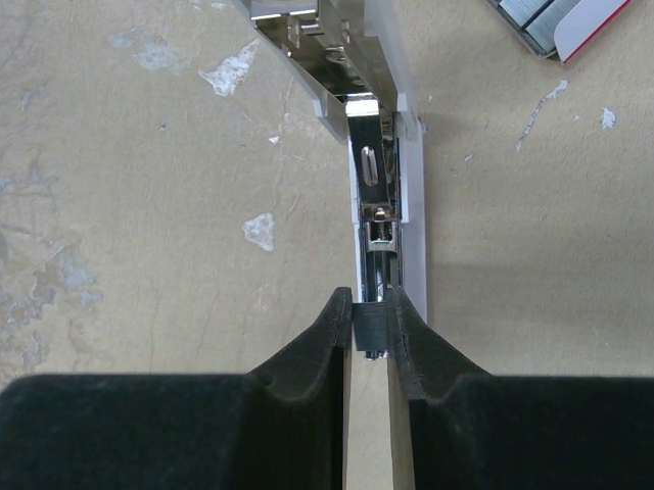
Along the camera's viewing axis, the spot at 645,296 is 6.5 inches out.
From the lens, the spot at 437,75 is about 6.8 inches away.
The camera's distance to the spot at 195,333 is greater than its distance to the spot at 474,114 by 2.3 inches.
The camera's distance to the spot at 646,276 comes out to 6.4 inches.
